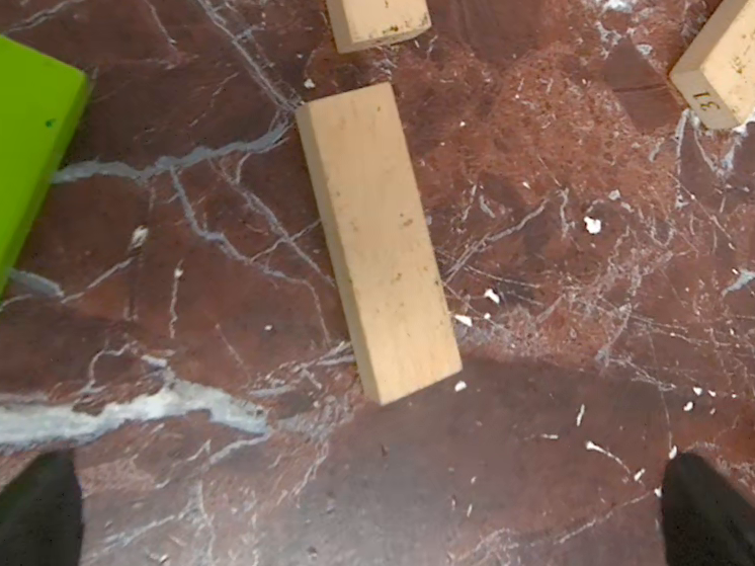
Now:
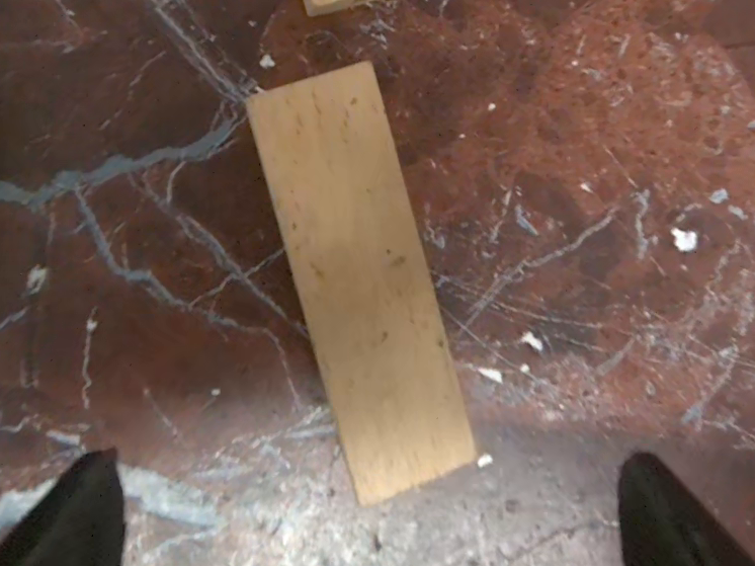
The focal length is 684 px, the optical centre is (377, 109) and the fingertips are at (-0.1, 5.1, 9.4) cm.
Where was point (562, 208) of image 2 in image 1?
[510, 198]
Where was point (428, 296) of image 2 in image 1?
[428, 248]
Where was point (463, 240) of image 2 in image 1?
[443, 219]
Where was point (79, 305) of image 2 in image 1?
[170, 257]
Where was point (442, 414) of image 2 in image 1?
[438, 335]
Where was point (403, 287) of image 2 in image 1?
[412, 241]
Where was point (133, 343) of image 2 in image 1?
[208, 288]
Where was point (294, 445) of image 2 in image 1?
[324, 370]
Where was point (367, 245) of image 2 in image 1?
[387, 210]
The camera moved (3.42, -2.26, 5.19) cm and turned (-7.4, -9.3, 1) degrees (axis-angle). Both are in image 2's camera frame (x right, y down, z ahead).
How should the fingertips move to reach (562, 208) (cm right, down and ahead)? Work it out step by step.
Same point in image 1: (510, 198)
Lens distortion: small
With the camera's turn undone = (510, 198) rotated by (7.4, 9.3, -1) degrees = (629, 108)
Disparity in y = 108 - 208 = -100 px
Pixels from centre = 108 - 109 = -1 px
Depth = (focal length * move down - pixels from centre * move ahead) / disparity = (684 * (-2.26) - (-1) * 5.19) / (-100) = (-1545.84 - (-5.19)) / (-100) = -1540.65 / (-100) = 15.4 cm
Right of the camera = (x - centre x) * depth / focal length = (562 - 377) * 15.4 / 684 = 4.2 cm
Down from the camera = (y - centre y) * depth / focal length = (208 - 109) * 15.4 / 684 = 2.2 cm
From the fingertips = (right, down, depth) - fingertips = (4.2, 2.2, 15.4) - (-0.1, 5.1, 9.4) = (4.3, -2.9, 6.0) cm
Between the fingers? no
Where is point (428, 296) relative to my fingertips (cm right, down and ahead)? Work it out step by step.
Same point in image 1: (428, 248)
Lens distortion: small
With the camera's turn undone = (428, 248) rotated by (7.4, 9.3, -1) degrees = (542, 158)
Disparity in y = 158 - 296 = -138 px
Pixels from centre = 158 - 109 = 49 px
Depth = (focal length * move down - pixels from centre * move ahead) / disparity = (684 * (-2.26) - 49 * 5.19) / (-138) = (-1545.84 - 254.31) / (-138) = -1800.15 / (-138) = 13.0 cm
Right of the camera ≈ 1.0 cm
Down from the camera ≈ 3.3 cm
From the fingertips = (right, down, depth) - fingertips = (1.0, 3.3, 13.0) - (-0.1, 5.1, 9.4) = (1.1, -1.8, 3.6) cm
Between the fingers? no
